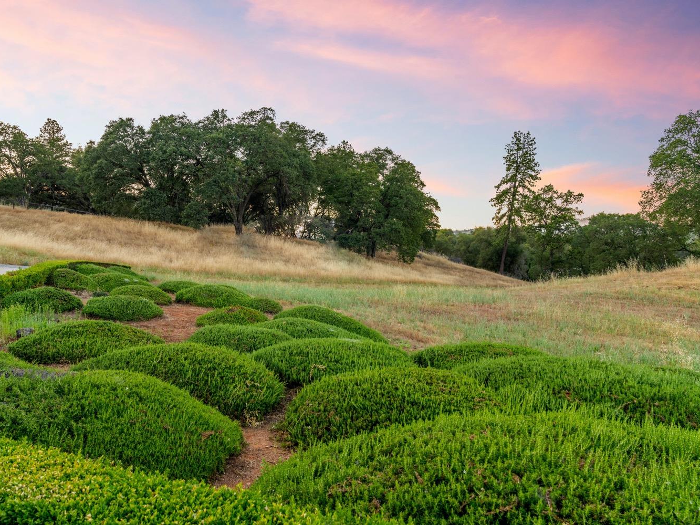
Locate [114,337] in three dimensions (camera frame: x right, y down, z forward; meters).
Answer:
(-3.07, 0.97, 4.99)

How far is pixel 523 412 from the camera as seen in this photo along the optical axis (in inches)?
124

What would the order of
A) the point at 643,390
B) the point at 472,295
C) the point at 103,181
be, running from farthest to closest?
the point at 103,181, the point at 472,295, the point at 643,390

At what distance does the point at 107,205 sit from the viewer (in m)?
38.2

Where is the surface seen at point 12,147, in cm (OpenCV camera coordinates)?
(-3958, -1352, 4441)

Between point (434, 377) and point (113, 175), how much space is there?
119ft

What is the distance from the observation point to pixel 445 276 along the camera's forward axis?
3511 cm

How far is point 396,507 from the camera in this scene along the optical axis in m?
2.01

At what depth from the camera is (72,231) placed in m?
25.7

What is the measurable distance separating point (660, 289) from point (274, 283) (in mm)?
15548

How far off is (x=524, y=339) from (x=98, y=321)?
26.6ft

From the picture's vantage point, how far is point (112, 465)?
7.42 feet

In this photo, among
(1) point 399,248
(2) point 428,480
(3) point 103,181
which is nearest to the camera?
(2) point 428,480

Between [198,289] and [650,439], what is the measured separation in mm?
9146

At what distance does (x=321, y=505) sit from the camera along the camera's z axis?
2124 mm

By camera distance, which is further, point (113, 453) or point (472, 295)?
point (472, 295)

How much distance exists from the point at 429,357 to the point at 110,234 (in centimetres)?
2729

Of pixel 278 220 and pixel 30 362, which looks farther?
pixel 278 220

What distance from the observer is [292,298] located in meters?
12.4

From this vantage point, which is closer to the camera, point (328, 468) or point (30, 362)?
point (328, 468)

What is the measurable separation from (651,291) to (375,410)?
55.0 feet

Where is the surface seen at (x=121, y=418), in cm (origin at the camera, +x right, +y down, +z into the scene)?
(-162, 111, 272)

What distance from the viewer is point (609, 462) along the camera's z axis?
2190 millimetres
